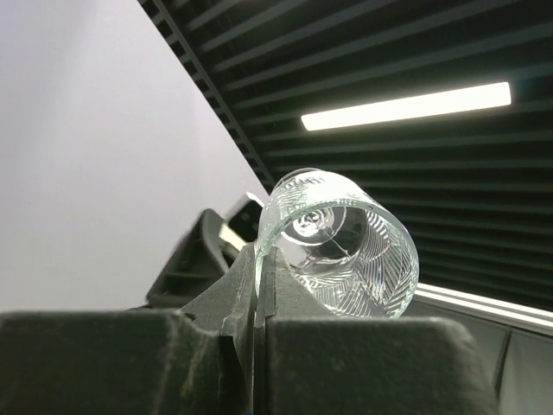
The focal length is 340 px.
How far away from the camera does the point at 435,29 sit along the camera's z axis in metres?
1.52

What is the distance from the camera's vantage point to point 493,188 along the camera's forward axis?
1913mm

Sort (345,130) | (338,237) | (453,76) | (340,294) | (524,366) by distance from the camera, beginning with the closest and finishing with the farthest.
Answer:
(340,294) < (338,237) < (453,76) < (345,130) < (524,366)

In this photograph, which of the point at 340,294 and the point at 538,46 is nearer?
the point at 340,294

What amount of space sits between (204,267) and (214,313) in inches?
7.95

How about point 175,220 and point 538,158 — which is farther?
point 538,158

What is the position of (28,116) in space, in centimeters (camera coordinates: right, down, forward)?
(-39.8, -15.2, 53.3)

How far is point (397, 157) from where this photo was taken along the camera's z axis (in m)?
2.12

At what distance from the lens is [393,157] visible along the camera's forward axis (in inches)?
84.08

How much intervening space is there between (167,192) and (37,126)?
0.24 meters

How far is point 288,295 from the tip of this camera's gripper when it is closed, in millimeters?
61

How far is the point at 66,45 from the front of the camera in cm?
56.2

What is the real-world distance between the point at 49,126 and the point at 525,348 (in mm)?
3092

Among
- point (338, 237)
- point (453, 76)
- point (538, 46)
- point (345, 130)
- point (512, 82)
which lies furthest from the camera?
point (345, 130)

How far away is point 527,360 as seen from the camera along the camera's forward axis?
2.38m

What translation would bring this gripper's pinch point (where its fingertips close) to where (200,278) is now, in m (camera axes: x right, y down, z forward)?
(-0.053, 0.032, 0.106)

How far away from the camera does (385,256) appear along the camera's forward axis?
0.522ft

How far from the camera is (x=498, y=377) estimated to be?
236.8 centimetres

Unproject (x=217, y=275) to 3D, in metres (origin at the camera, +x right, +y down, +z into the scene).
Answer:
(-0.046, 0.047, 0.251)

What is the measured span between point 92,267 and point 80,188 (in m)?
0.15

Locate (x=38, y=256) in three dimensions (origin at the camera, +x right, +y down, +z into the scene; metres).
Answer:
(-0.403, 0.075, 0.561)

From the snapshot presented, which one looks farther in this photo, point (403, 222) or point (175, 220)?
point (403, 222)

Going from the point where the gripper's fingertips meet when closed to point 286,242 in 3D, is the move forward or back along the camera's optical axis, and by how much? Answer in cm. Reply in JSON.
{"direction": "forward", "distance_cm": 4.4}

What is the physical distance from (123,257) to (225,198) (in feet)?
0.84

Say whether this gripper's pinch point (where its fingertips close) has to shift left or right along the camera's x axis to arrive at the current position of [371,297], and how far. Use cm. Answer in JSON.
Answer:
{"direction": "right", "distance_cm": 4.9}

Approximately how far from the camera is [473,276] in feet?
8.73

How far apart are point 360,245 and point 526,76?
1.77m
